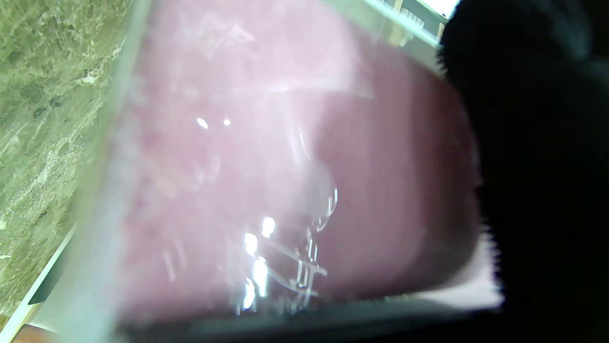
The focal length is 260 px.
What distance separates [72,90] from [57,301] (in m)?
0.389

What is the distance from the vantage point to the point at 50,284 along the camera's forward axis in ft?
1.321

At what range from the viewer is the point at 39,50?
191 millimetres

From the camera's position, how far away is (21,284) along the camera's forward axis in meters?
0.323

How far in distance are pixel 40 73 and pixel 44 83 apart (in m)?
0.011

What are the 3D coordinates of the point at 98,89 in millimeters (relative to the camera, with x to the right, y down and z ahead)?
(-215, -88, 282)

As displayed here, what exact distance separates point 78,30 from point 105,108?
10.8 cm

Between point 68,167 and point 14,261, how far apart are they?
0.119m

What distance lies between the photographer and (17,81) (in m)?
0.186

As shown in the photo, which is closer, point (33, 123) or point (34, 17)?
point (34, 17)

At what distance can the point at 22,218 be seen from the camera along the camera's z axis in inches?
10.42

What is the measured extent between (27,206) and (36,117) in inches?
4.24

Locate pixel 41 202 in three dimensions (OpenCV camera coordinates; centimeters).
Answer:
(-28.1, 3.6, 28.3)

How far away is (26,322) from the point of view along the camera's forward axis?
0.399 metres

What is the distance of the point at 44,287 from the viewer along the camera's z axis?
389mm

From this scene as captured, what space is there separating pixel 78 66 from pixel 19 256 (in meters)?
0.232

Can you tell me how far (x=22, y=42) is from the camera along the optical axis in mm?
175

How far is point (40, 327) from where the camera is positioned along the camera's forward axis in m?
0.407

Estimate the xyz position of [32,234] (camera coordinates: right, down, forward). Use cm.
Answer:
(-30.4, 7.4, 29.5)
